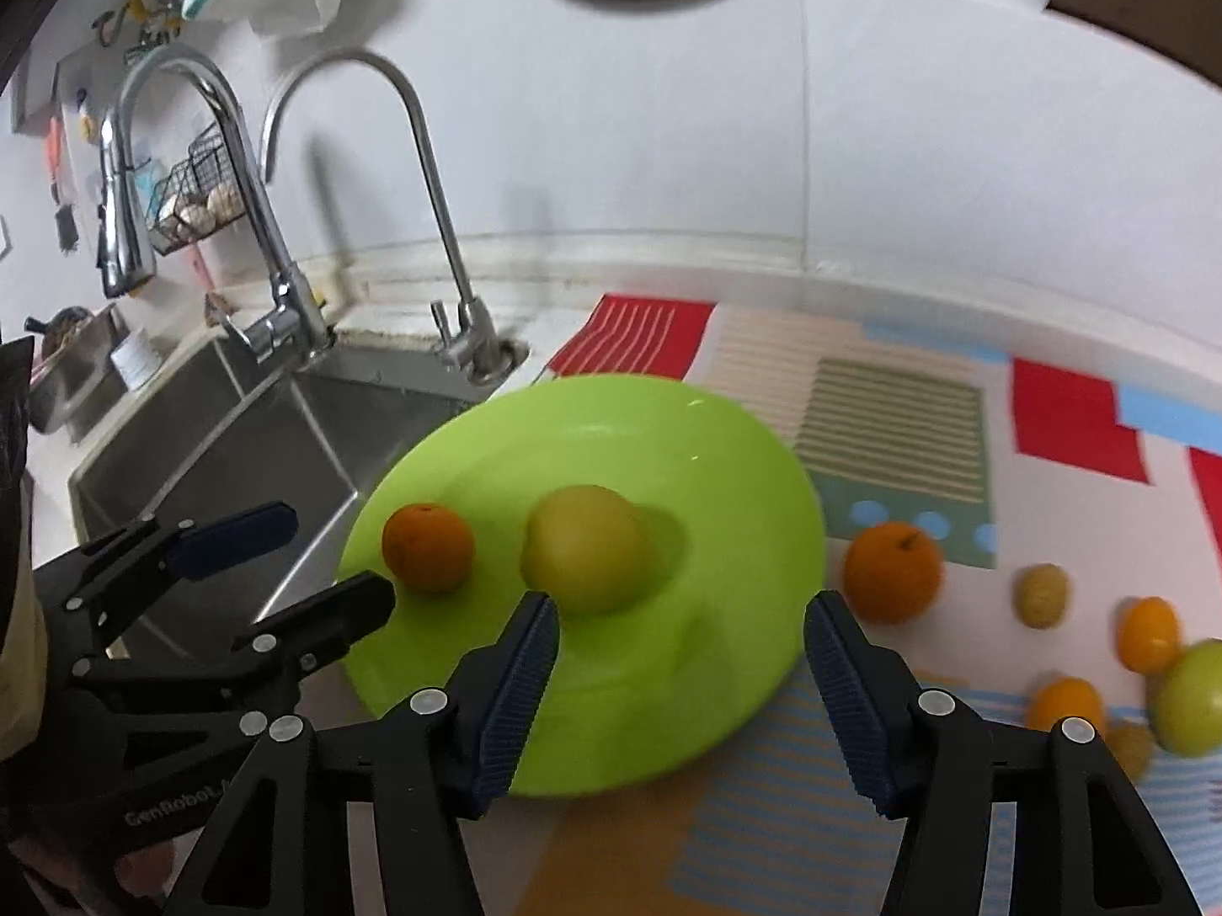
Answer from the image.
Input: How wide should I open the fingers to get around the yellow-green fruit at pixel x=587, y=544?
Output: Looks like 5.1 centimetres.
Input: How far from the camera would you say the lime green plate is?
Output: Somewhere near 17.2 centimetres.
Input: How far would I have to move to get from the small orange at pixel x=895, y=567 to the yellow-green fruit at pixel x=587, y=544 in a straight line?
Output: ~11.3 centimetres
